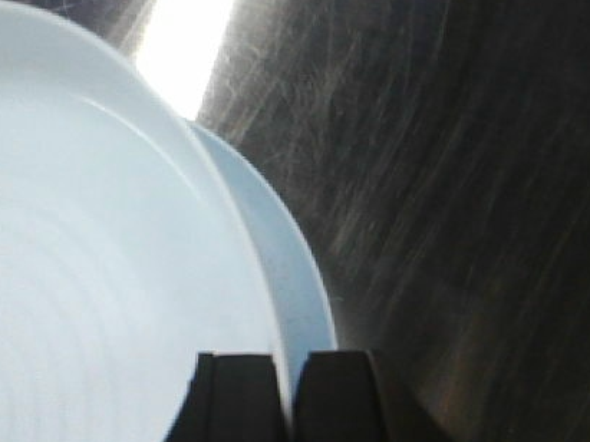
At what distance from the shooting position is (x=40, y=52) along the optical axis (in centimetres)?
14.5

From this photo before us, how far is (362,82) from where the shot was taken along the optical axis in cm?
24.5

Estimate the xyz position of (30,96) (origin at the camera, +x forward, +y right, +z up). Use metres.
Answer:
(0.151, -0.056, 0.026)

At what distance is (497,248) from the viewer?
8.60 inches

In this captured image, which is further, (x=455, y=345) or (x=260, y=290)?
(x=455, y=345)

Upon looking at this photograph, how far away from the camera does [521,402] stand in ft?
0.668

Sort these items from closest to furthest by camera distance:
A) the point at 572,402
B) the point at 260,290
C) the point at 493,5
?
the point at 260,290
the point at 572,402
the point at 493,5

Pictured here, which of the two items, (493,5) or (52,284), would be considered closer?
(52,284)

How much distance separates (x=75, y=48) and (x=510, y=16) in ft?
0.509

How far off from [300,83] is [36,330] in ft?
0.441

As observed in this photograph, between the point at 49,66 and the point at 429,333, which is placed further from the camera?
the point at 429,333

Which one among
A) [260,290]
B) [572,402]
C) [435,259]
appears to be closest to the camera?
[260,290]

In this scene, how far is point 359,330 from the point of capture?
22.0 centimetres

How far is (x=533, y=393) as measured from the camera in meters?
0.204

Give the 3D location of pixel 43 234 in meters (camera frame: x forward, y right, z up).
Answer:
(0.152, -0.053, -0.003)

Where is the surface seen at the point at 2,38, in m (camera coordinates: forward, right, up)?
(0.146, -0.060, 0.038)

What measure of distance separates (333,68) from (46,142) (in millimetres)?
124

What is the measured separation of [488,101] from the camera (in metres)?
0.233

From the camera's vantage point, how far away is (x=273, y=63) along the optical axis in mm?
257

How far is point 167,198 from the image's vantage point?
0.476 feet

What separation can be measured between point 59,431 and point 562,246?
149mm

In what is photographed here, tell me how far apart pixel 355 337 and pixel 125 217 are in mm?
97

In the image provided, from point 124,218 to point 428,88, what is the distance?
0.129m
